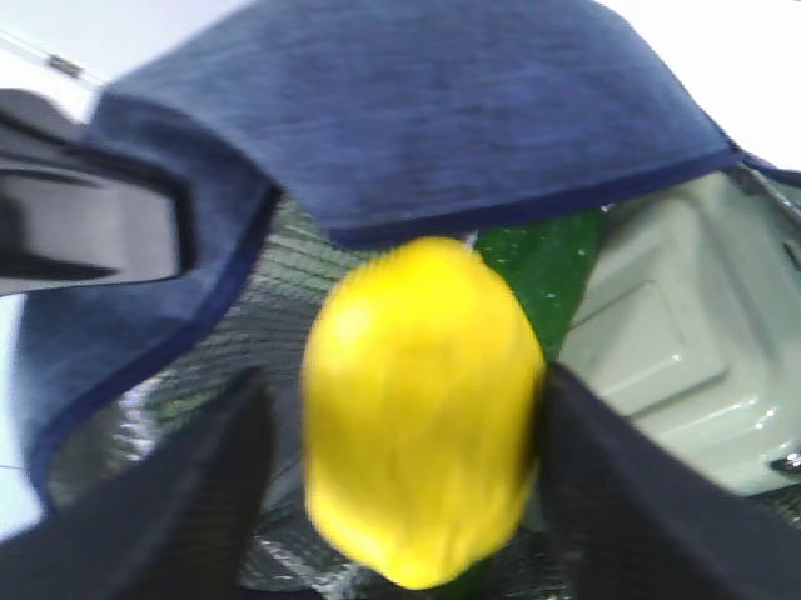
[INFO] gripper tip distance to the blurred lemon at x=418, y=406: 19 millimetres
